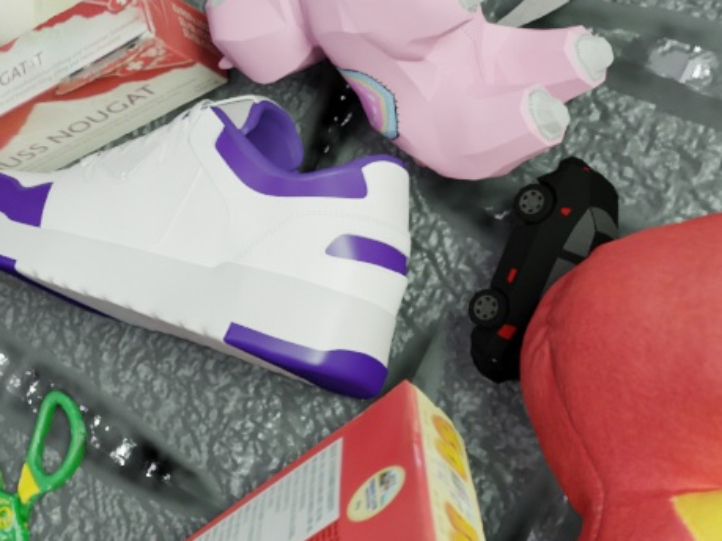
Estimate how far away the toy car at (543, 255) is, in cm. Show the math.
Edge pixels: (603, 175), (472, 361)
Actual size ≈ 8.8 cm
Apparent size = √((603 - 472)² + (361 - 175)²) = 228 px
Focal length ≈ 1440 px
Distance = focal length · actual size / apparent size = 1440 · 8.8 / 228 = 55.6 cm
